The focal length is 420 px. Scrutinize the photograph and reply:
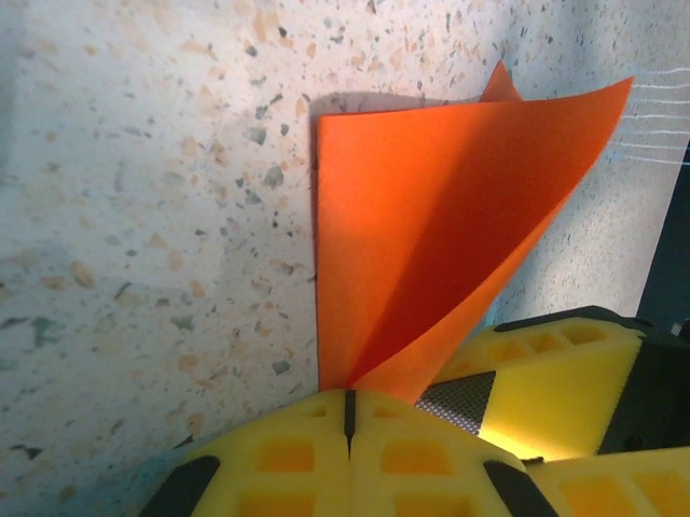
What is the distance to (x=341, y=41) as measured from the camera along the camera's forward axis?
6.9 cm

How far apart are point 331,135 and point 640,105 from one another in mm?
256

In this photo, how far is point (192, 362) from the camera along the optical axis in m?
0.064

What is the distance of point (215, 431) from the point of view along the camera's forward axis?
70mm

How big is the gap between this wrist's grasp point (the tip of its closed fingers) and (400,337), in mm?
20

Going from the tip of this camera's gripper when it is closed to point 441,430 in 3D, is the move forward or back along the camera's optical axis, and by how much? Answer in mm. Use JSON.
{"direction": "back", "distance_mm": 22}

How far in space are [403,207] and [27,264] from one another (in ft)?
0.213

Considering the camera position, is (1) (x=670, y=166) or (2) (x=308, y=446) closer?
(2) (x=308, y=446)

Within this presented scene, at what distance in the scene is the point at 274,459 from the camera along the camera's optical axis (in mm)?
70

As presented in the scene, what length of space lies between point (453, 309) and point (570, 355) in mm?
41

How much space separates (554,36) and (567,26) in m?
0.010

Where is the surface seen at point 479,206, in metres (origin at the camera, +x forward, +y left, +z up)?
(0.100, -0.032, 0.012)

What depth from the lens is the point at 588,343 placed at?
0.117 metres

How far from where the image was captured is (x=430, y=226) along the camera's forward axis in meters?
0.096

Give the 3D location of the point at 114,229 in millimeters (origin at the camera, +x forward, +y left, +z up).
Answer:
(51, 28, 3)

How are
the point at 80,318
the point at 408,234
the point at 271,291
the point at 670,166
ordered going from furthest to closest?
the point at 670,166 > the point at 408,234 > the point at 271,291 > the point at 80,318

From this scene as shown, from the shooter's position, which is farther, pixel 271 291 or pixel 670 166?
pixel 670 166

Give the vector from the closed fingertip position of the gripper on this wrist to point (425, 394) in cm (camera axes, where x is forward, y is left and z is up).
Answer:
(2.1, -2.1, -0.3)

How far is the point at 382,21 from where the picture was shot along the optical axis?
0.075 m

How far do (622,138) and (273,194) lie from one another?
0.240 meters

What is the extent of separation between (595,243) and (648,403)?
154 millimetres

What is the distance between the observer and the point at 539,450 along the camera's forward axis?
0.120 m

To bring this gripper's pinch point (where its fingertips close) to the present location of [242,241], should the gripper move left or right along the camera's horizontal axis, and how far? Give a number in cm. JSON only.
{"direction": "left", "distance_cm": 1.7}

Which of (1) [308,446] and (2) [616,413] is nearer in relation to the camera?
(1) [308,446]

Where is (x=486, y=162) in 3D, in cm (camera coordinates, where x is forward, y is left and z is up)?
(10.0, -3.4, 2.3)

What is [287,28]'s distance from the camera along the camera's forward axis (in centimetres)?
6.1

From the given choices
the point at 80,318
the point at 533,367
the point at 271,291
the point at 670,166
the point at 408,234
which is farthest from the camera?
the point at 670,166
